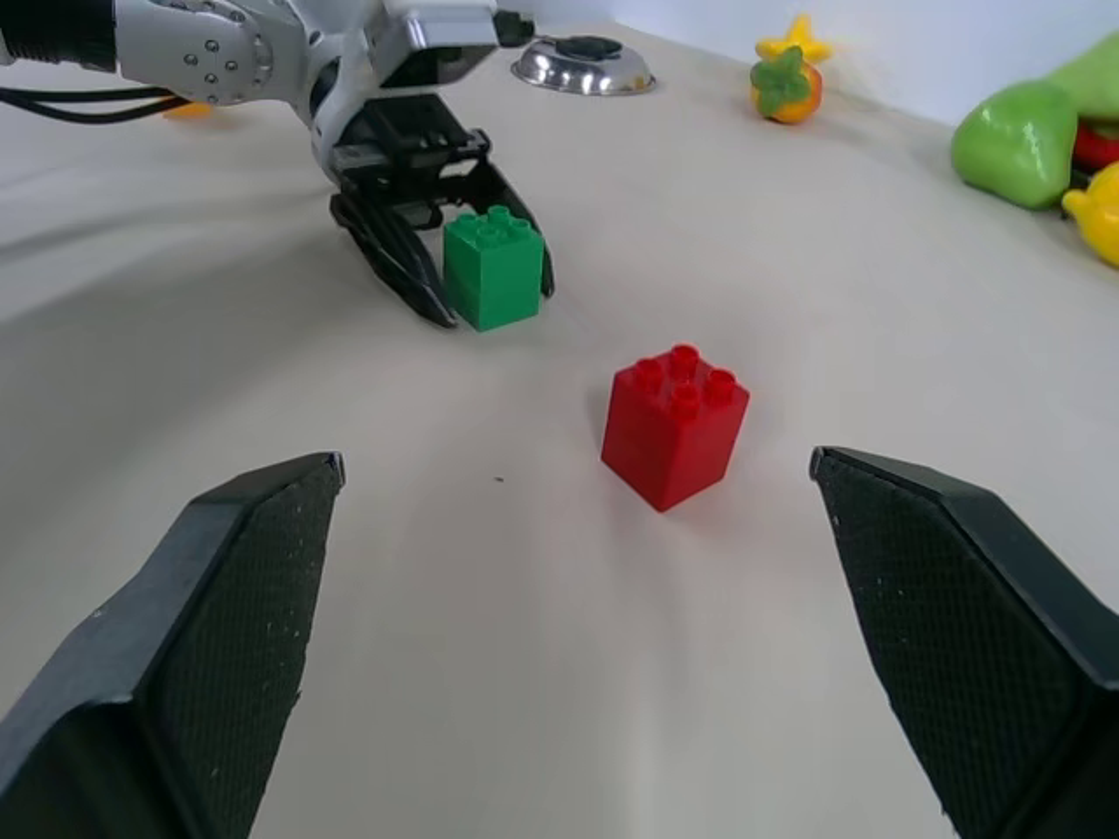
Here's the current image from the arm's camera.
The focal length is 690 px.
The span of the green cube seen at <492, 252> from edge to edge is 4.3 cm.
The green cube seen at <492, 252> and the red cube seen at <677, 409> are 11.5 cm apart.
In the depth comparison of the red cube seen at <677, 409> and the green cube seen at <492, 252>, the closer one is the red cube.
